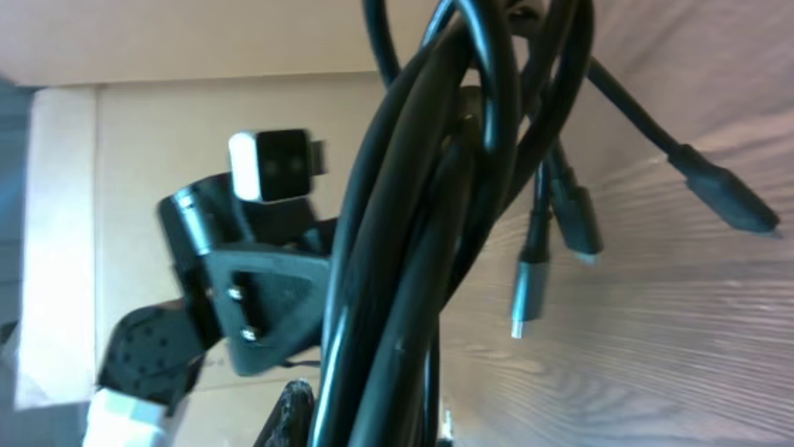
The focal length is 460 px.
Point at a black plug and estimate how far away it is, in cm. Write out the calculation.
Pixel: (718, 187)
Edge pixels: (677, 150), (768, 232)
Apparent span = sqrt((768 - 677)**2 + (232 - 150)**2) = 122 px
Physical span ~ 6.7 cm
Depth = focal length * physical span / apparent span = 460 * 6.7 / 122 = 25.3 cm
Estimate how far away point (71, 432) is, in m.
2.781
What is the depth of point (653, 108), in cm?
29.4
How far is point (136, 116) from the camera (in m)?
0.991
